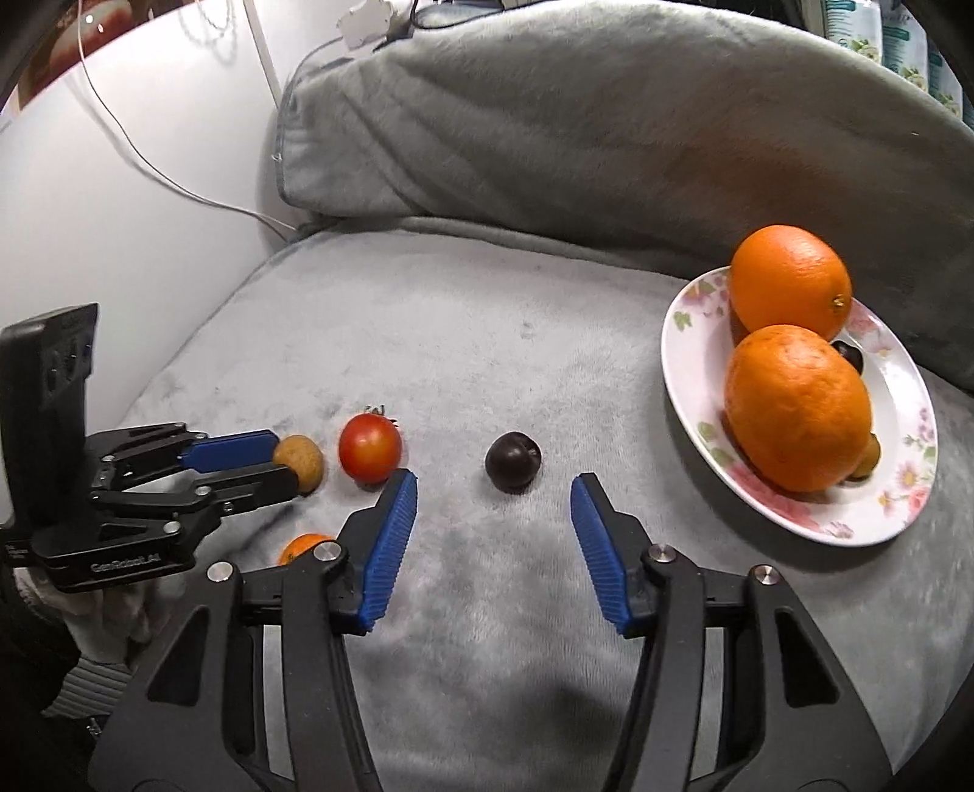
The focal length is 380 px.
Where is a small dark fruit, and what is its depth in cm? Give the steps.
Position in the image: (512, 463)
Edge pixels: (494, 485), (531, 438)
Span in the image = √((531 - 494)² + (485 - 438)²) = 60 px
Physical span ≈ 2.5 cm
Distance = focal length · physical span / span in the image = 380 · 2.5 / 60 = 15.8 cm
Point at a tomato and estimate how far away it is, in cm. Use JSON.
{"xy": [370, 443], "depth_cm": 16.3}
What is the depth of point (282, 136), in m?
0.306
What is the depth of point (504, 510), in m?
0.155
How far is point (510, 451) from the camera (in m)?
0.152
